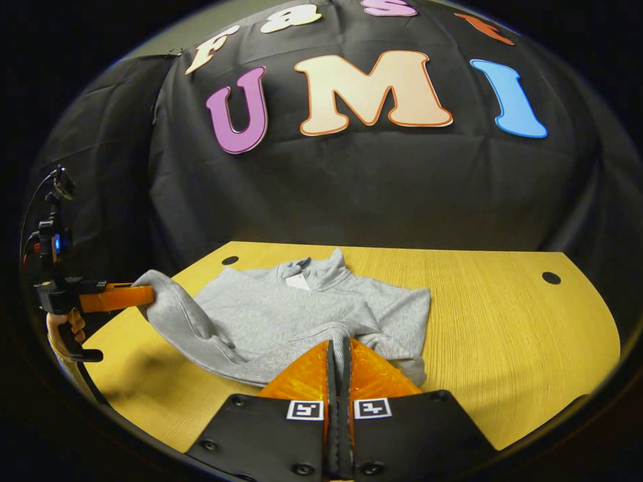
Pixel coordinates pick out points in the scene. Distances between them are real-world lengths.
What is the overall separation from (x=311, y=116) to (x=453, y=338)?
60.3cm

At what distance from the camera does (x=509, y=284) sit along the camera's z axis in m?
0.300

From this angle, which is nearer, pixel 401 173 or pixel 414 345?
pixel 414 345

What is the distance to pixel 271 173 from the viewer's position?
57.4cm

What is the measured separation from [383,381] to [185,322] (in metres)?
0.246

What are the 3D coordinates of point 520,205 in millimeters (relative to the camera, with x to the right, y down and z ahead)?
(488, -106, 349)

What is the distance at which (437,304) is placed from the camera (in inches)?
12.34

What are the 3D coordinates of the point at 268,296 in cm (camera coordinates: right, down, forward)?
(-10.4, 11.9, 39.2)

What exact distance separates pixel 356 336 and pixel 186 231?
0.925m

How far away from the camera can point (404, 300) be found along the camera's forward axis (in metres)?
0.311

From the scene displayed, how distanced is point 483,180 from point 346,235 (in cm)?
39.6

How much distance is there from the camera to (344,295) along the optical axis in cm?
36.6

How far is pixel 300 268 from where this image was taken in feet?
1.533

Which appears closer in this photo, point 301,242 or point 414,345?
point 414,345

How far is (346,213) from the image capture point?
21.63 inches

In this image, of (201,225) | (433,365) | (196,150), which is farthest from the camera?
(201,225)

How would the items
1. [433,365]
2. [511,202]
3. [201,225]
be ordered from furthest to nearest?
[201,225] → [511,202] → [433,365]

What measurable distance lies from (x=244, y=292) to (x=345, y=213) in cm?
32.9

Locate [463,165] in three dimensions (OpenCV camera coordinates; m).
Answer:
(0.316, -0.199, 0.378)

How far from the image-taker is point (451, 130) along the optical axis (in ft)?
1.156

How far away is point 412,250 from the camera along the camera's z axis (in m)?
0.510

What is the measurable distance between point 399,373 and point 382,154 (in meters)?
0.480

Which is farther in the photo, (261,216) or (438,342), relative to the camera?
(261,216)
